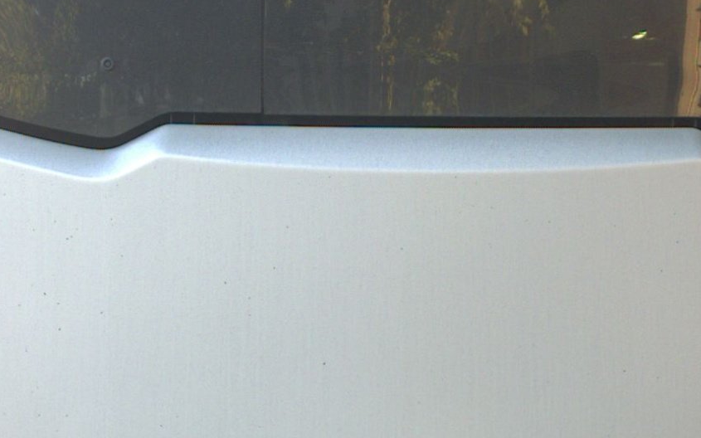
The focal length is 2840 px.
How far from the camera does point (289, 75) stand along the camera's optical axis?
5.73 m

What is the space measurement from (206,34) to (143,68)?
15 centimetres

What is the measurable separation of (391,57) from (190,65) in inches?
15.9

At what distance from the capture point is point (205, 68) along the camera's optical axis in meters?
5.72

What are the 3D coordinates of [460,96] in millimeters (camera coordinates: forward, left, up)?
(5745, -221, 244)

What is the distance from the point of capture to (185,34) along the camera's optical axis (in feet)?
18.8

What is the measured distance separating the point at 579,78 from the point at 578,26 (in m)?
0.10

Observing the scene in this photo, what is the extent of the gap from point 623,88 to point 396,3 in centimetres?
49

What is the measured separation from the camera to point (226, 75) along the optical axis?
18.7 feet

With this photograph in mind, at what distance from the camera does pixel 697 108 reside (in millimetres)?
5766

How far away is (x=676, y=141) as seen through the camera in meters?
5.85

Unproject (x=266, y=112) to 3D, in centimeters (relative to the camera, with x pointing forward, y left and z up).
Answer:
(577, 17, 21)

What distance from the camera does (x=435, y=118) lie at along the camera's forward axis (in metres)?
5.74

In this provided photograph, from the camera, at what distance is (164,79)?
18.8 feet

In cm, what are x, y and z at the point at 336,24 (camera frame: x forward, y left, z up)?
(573, 3, 39)

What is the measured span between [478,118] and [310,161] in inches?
13.8

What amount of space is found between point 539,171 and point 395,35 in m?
0.40

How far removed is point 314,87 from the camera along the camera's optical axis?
19.0ft
